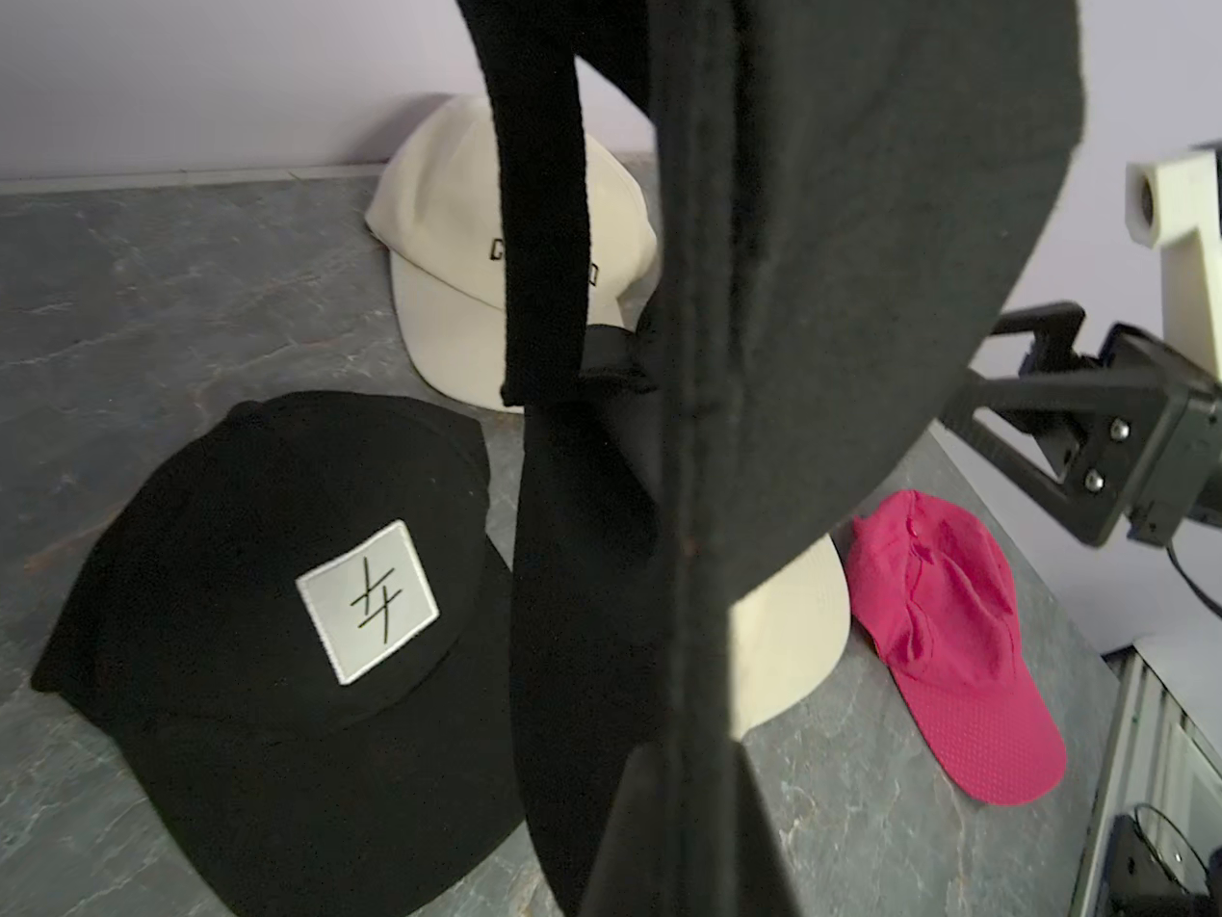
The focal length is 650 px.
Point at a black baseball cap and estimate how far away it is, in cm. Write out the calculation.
Position in the image: (313, 745)
Endpoints: (171, 457), (503, 838)
Span in the image = sqrt((503 - 171)^2 + (838 - 457)^2) = 505 px
True span: about 21.2 cm
Distance = focal length * true span / span in the image = 650 * 21.2 / 505 = 27.3 cm
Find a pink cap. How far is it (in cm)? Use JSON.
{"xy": [929, 572], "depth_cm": 54.2}
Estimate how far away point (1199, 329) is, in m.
0.243
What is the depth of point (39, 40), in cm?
32.7
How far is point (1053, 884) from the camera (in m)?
0.484
